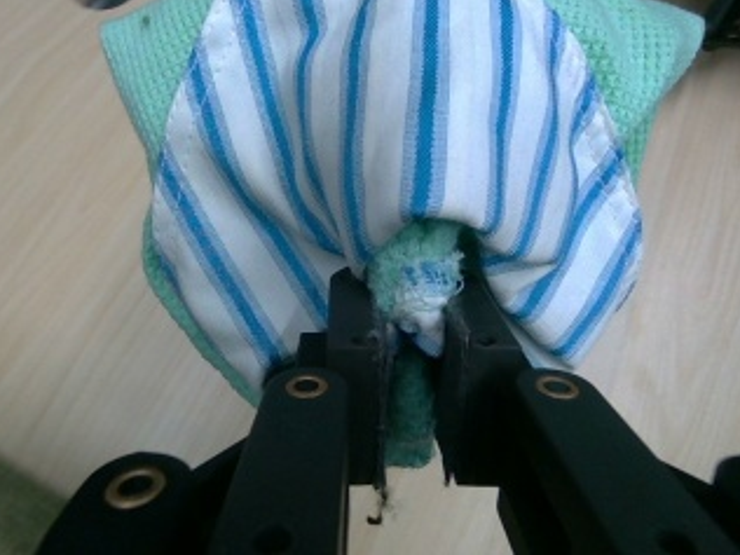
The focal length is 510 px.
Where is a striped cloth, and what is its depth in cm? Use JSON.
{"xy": [382, 111], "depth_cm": 7.9}
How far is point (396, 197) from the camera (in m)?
0.080
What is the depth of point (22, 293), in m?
0.284
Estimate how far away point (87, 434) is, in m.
0.259
